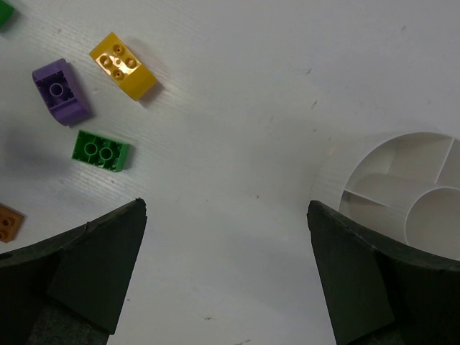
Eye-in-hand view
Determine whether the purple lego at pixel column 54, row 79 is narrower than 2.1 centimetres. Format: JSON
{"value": false}

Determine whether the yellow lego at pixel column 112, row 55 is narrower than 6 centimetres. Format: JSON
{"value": true}

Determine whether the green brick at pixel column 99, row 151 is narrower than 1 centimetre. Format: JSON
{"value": false}

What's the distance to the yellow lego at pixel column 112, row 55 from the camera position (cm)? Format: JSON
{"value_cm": 26.4}

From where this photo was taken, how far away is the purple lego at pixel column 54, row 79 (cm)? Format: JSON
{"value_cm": 28.1}

